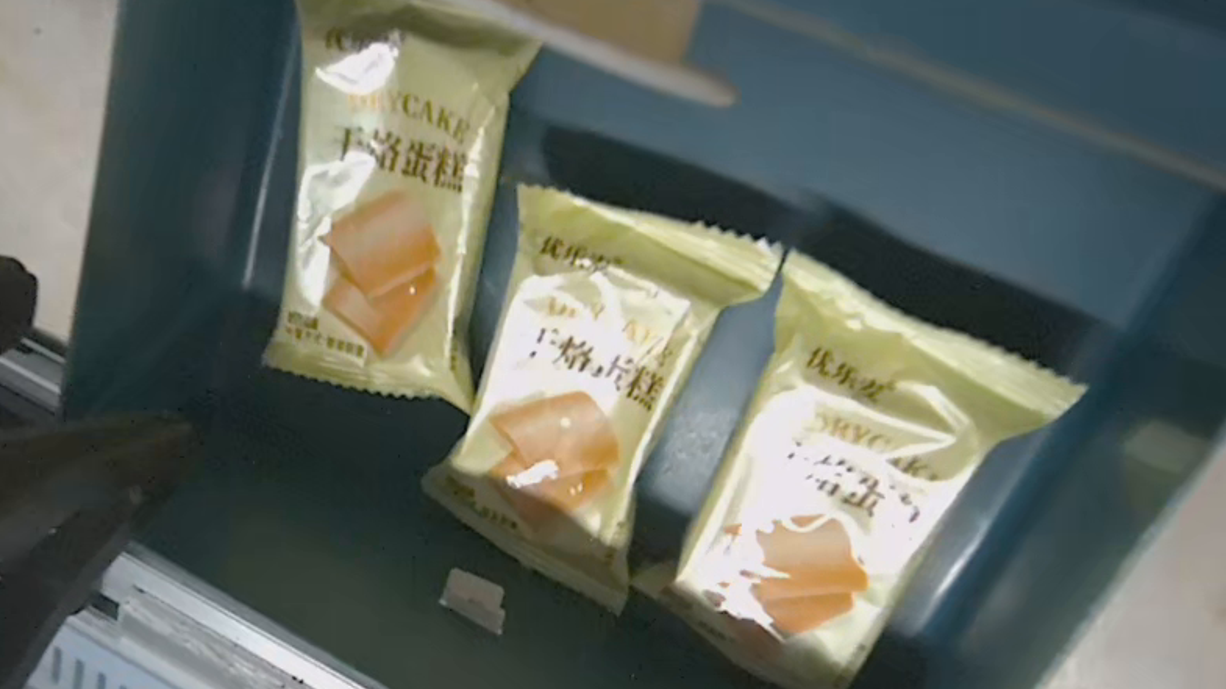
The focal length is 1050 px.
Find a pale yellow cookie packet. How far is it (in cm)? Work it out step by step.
Position in the image: (880, 416)
Endpoints: (770, 678), (934, 325)
Apparent size = √((934 − 770)² + (678 − 325)²) = 389 px
Real size ≈ 7.9 cm
Distance from the camera = focal length × real size / apparent size = 1050 × 7.9 / 389 = 21.3 cm
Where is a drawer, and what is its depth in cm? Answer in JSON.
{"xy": [1058, 253], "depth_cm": 19.9}
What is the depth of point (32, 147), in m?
0.367
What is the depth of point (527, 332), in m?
0.226
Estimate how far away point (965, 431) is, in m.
0.197
